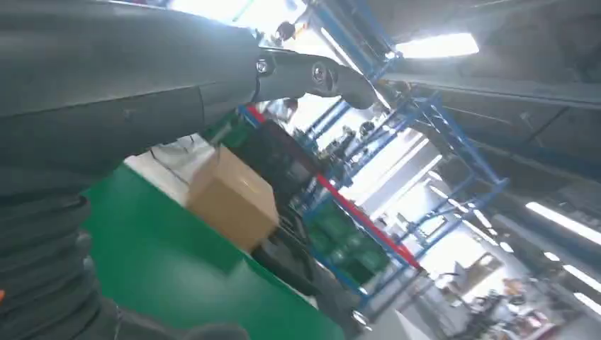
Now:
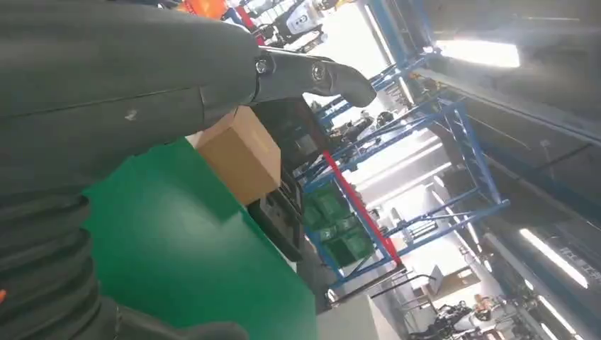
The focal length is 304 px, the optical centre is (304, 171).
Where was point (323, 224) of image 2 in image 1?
[333, 246]
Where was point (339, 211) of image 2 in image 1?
[345, 230]
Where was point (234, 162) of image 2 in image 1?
[227, 210]
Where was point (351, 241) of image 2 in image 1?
[365, 257]
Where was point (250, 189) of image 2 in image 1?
[249, 233]
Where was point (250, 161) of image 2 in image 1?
[243, 206]
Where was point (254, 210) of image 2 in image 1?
[258, 253]
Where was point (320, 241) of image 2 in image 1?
[334, 264]
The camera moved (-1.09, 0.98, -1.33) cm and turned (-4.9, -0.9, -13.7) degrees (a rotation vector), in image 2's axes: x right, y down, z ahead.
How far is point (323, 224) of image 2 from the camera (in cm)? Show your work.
In image 1: (333, 246)
Lens distortion: small
Without the rotation = (333, 246) rotated by (4.9, 0.9, 13.7) degrees = (322, 224)
Disparity in x = 322 − 323 = -1 px, too small to triangulate
Depth ≈ 272.6 cm
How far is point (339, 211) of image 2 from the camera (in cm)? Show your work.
In image 1: (345, 230)
Lens distortion: small
Without the rotation = (345, 230) rotated by (4.9, 0.9, 13.7) degrees = (337, 212)
Disparity in x = 337 − 339 = -2 px, too small to triangulate
Depth ≈ 269.0 cm
